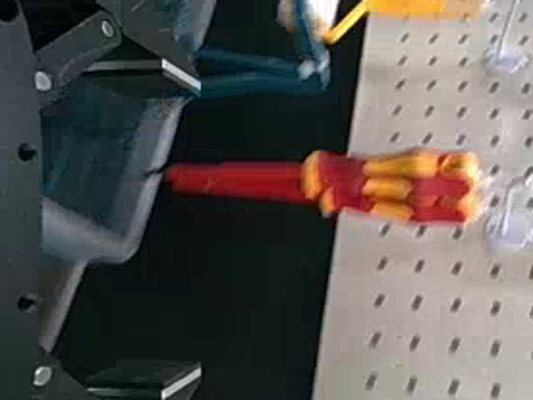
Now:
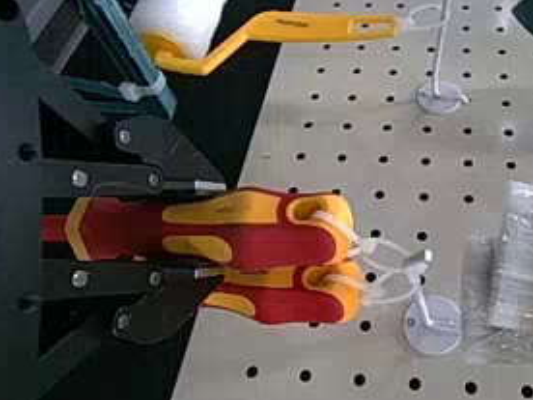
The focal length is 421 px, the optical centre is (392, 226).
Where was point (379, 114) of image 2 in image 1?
[456, 74]
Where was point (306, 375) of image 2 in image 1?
[421, 264]
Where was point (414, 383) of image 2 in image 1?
[495, 269]
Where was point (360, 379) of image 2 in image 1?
[458, 266]
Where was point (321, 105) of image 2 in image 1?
[408, 67]
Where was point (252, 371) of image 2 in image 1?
[382, 263]
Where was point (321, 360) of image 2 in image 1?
[430, 255]
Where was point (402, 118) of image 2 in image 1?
[475, 77]
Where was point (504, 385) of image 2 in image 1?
out of view
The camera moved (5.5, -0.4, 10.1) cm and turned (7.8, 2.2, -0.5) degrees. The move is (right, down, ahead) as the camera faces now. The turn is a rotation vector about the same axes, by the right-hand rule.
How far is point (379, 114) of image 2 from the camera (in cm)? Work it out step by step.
In image 1: (456, 74)
Lens distortion: small
Corrected for the turn = (456, 74) rotated by (-7.8, -2.2, 0.5) degrees = (438, 137)
Shift in x = 438 - 379 = 59 px
Pixels from centre = 438 - 392 = 46 px
Depth = (focal length × move right - pixels from centre × move ahead) / shift = (421 × 5.5 - 46 × 10.1) / 59 = (2315.5 - 464.6) / 59 = 1850.9 / 59 = 31.4 cm
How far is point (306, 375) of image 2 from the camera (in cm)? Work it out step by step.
In image 1: (421, 264)
Lens distortion: small
Corrected for the turn = (421, 264) rotated by (-7.8, -2.2, 0.5) degrees = (405, 323)
Shift in x = 405 - 306 = 99 px
Pixels from centre = 405 - 392 = 13 px
Depth = (focal length × move right - pixels from centre × move ahead) / shift = (421 × 5.5 - 13 × 10.1) / 99 = (2315.5 - 131.3) / 99 = 2184.2 / 99 = 22.1 cm
